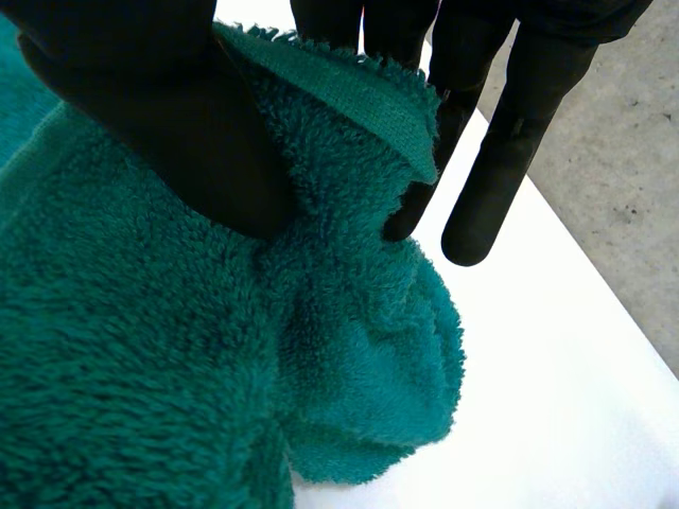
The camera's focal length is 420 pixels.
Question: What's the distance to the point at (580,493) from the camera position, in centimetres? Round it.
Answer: About 28 cm.

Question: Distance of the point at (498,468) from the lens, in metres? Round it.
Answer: It's about 0.25 m away.

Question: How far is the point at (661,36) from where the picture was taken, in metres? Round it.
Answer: Close to 0.50 m.

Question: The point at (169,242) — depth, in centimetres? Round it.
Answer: 9 cm or so.

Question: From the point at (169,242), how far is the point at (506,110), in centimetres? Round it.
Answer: Somewhere around 11 cm.

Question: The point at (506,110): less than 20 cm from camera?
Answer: yep

